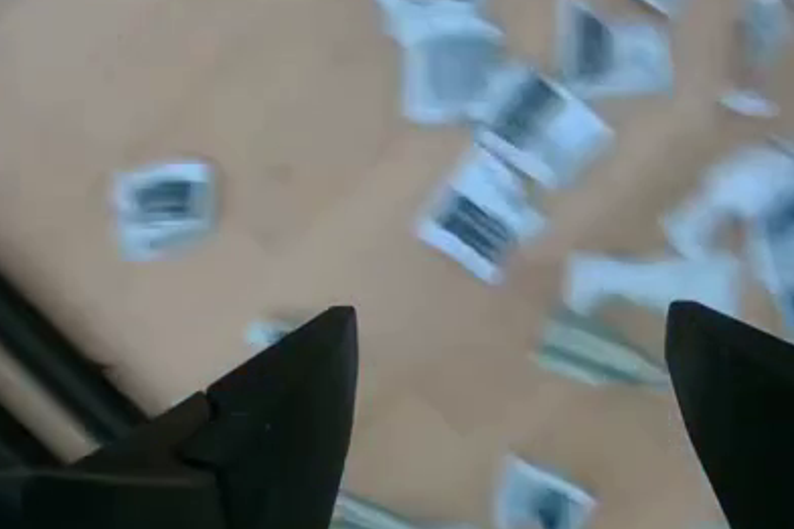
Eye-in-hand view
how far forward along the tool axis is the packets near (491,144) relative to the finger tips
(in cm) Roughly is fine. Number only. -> 22
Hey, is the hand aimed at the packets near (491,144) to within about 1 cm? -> no
